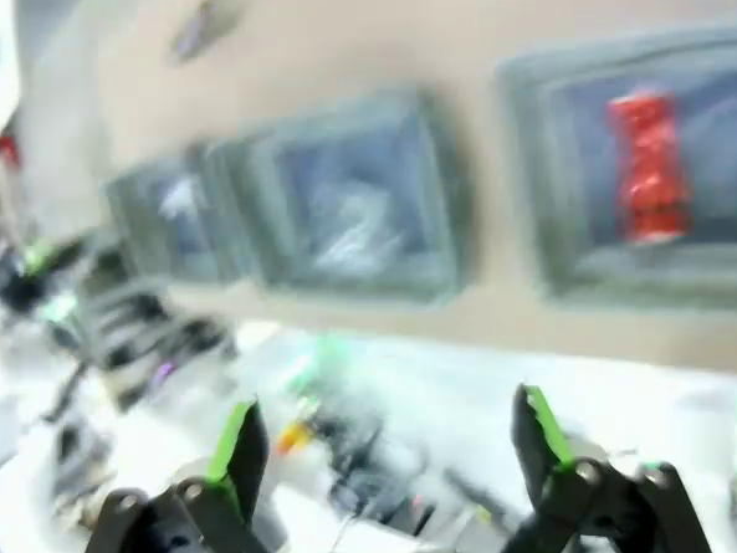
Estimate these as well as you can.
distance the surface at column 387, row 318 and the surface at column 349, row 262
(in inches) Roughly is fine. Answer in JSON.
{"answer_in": 3}
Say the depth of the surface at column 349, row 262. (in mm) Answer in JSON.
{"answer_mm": 577}
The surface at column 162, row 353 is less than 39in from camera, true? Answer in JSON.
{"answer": false}
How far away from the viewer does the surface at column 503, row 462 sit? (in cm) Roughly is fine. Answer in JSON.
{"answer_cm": 77}
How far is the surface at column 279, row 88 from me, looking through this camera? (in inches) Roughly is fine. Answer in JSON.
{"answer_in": 21}
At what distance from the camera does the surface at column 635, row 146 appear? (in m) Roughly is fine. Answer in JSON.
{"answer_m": 0.31}
